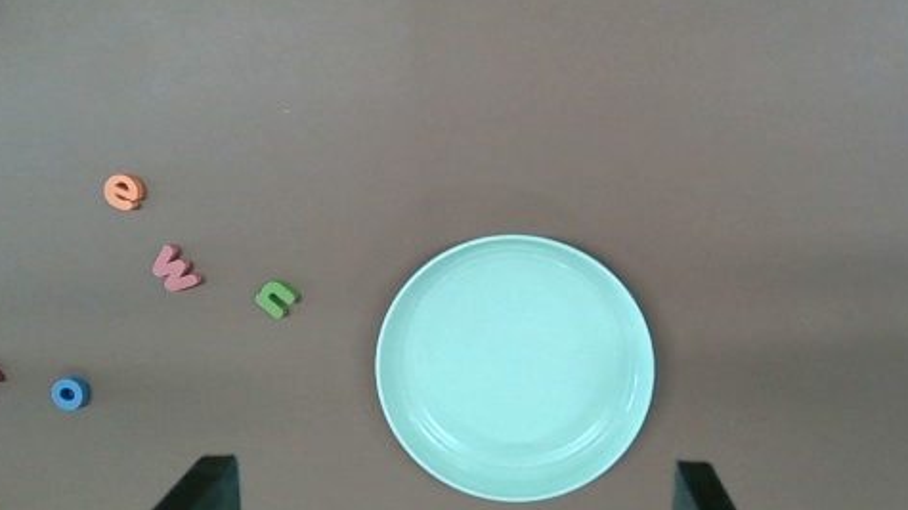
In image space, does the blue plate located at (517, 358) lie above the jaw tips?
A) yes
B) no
A
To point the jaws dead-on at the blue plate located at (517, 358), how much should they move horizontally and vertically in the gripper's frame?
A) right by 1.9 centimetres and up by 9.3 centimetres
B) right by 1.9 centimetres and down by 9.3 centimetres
B
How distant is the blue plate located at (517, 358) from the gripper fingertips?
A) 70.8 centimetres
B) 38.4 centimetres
B
